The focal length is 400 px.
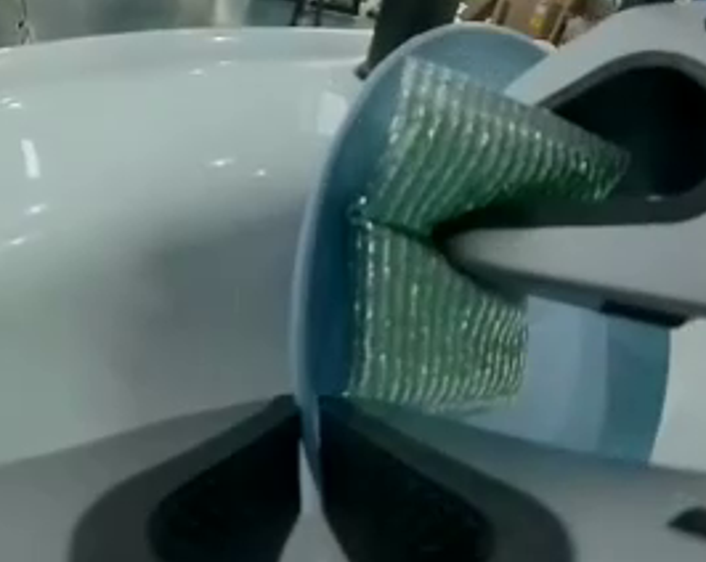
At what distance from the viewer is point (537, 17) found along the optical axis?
8.164 feet

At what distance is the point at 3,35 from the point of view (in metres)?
0.988

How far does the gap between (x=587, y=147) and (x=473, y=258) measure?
1.96 inches

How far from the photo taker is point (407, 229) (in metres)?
0.117

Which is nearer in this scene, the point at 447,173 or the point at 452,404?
the point at 447,173

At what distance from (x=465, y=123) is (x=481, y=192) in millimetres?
22

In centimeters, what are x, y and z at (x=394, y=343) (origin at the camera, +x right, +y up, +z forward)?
(1.2, -1.8, 11.8)

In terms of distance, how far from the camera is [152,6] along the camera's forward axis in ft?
5.001

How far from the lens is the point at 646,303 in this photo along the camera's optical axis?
89mm

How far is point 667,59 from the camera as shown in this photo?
87 millimetres

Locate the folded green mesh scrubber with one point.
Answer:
[465,284]

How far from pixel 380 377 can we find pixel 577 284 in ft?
0.195

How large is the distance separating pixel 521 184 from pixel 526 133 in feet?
0.050

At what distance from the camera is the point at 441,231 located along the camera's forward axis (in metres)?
0.121

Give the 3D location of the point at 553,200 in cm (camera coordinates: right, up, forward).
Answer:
(6.2, 2.3, 11.7)

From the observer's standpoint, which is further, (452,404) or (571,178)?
(452,404)

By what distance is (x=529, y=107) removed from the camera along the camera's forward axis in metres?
0.100

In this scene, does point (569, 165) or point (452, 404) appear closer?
point (569, 165)
